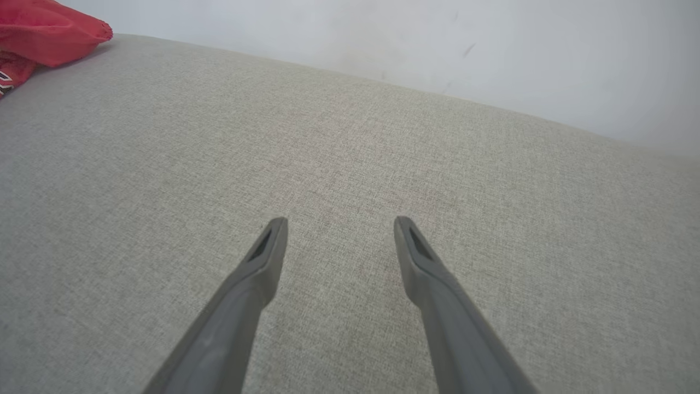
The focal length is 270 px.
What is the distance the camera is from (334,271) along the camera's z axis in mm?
136

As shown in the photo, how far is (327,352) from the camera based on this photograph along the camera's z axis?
0.114m

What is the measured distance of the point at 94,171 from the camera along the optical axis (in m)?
0.176

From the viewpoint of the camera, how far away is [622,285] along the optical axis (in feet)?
0.446

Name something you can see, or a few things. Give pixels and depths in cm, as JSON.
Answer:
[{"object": "pale wall", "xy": [437, 44], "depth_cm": 37.4}]

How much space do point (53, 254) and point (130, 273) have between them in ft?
0.171

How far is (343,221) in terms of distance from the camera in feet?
0.508

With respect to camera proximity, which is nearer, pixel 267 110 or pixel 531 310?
pixel 531 310

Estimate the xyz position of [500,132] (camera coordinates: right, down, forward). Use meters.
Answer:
(0.128, -0.053, 0.224)

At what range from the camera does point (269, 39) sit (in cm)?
47.3

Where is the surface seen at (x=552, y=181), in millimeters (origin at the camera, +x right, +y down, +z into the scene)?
(143, -10, 184)

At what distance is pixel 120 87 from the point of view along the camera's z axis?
0.818 feet

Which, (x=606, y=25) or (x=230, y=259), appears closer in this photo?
(x=230, y=259)

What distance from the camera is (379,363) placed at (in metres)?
0.112

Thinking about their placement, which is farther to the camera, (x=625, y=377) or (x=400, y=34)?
(x=400, y=34)

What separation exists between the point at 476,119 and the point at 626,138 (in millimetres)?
300

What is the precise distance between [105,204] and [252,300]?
0.152 m

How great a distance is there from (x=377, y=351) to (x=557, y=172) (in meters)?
0.182
